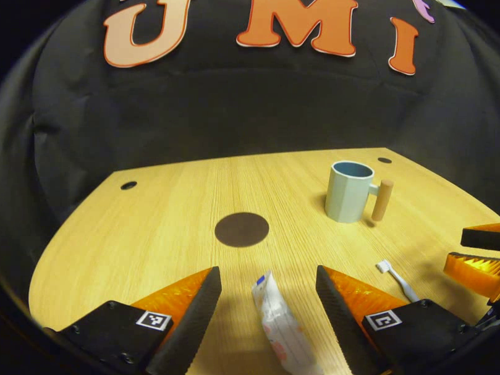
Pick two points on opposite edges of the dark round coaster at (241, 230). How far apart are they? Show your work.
Actual size ~ 9.1 cm
Edges: (214, 229), (269, 229)
Apparent size = 269 - 214 = 55 px
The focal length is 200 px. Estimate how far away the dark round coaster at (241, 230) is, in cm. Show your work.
Distance from the camera = focal length * actual size / apparent size = 200 * 9.1 / 55 = 33.1 cm
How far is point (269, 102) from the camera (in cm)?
57.3
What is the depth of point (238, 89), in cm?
52.9
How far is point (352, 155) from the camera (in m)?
0.64
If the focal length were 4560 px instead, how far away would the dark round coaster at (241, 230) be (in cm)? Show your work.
Distance from the camera = focal length * actual size / apparent size = 4560 * 9.1 / 55 = 754.5 cm
